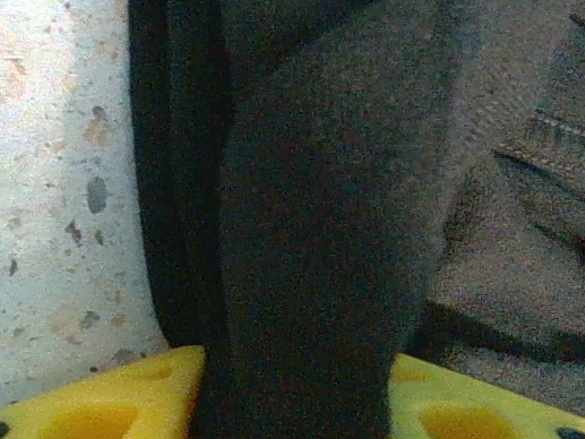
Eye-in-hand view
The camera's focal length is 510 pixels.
Query: how far between the point at (199, 125) and the point at (378, 297)
[m] Roughly is fine. Use a full sentence.
Result: The direct distance between the point at (199, 125) and the point at (378, 297) works out to 0.04m.
Query: checking depth order, the point at (378, 297) or the point at (199, 125) nearer the camera? Use a full sentence.
Result: Out of the point at (378, 297) and the point at (199, 125), closest to the camera is the point at (378, 297).
Query: How far away does the point at (362, 422) sit from the point where this was shot? [m] Roughly is fine. Use a full sentence.
Result: From the viewpoint of this photo, the point at (362, 422) is 0.07m away.
Query: If I'm looking through this camera, how far away is the point at (189, 86)? [m] Roughly is fine. Use a full sentence.
Result: The camera sees the point at (189, 86) at a depth of 0.08m.
Query: distance from camera to the point at (41, 73)? [m] Roughly is fine. Tell me briefly.
Result: Measured from the camera, the point at (41, 73) is 0.07m away.
